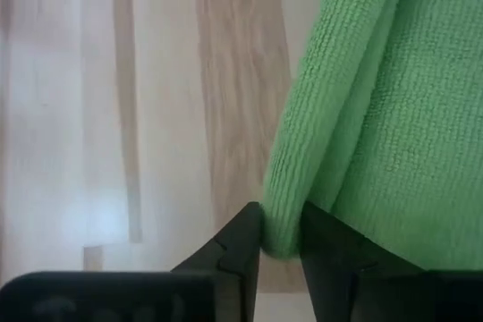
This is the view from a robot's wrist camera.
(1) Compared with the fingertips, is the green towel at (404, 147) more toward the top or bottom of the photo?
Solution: top
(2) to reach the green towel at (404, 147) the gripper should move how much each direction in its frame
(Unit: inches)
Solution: 2 in right, 1 in up and 0 in forward
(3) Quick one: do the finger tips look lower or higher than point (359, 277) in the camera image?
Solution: higher
